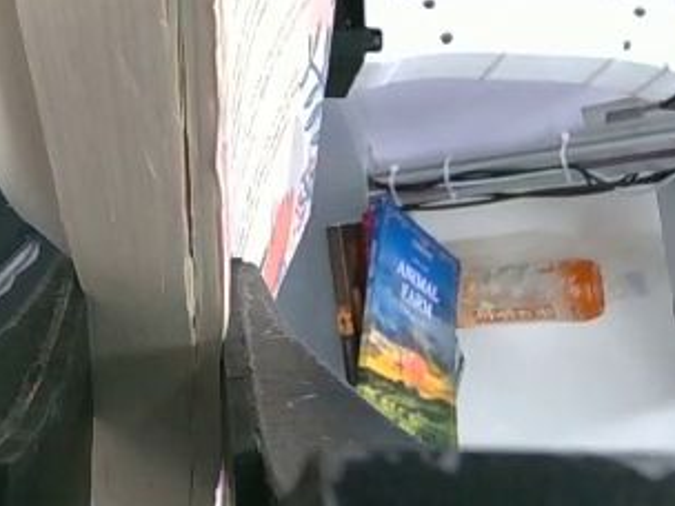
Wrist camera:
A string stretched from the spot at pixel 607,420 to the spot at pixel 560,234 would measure 281 mm.
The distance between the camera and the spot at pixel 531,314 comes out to 949 mm.
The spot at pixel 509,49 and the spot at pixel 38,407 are 445 mm apart.
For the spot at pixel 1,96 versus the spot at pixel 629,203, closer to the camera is the spot at pixel 1,96.
